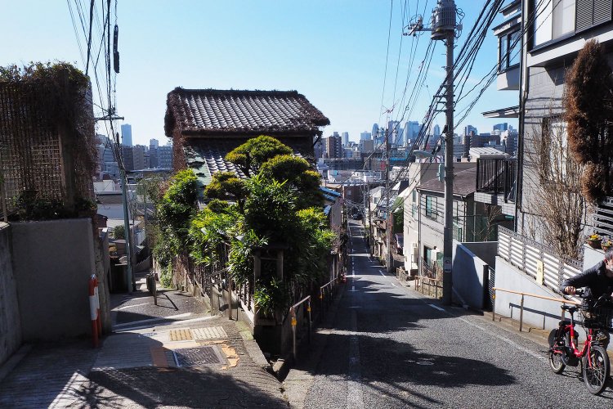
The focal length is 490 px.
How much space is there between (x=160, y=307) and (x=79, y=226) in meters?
6.94

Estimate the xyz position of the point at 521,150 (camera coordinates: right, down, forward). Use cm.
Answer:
(625, -155, 1429)

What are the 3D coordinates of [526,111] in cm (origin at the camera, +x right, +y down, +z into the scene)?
(626, -264, 1400)

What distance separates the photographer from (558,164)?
474 inches

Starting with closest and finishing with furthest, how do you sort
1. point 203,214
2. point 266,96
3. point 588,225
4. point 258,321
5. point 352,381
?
point 352,381 → point 258,321 → point 588,225 → point 203,214 → point 266,96

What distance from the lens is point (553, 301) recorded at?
9688 millimetres

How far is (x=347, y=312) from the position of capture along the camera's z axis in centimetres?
1460

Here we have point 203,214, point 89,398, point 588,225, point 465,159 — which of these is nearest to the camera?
point 89,398

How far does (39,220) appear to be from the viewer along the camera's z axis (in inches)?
282

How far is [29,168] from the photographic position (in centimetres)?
739

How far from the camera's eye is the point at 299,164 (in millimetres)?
11703

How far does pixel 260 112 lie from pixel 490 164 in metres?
9.34

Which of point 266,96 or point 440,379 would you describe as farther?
point 266,96

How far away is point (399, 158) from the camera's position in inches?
2283

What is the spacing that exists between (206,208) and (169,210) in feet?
9.34

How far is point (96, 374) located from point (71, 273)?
1.91 m

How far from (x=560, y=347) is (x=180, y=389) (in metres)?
4.85

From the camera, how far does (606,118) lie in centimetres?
960

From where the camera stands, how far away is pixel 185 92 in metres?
21.5

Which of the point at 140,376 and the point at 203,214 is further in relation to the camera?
the point at 203,214

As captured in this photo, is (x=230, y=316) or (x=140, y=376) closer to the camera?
(x=140, y=376)

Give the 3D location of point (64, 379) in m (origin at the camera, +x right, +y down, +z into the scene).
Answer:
(-2.75, 1.99, 5.58)

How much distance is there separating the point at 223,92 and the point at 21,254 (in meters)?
16.1
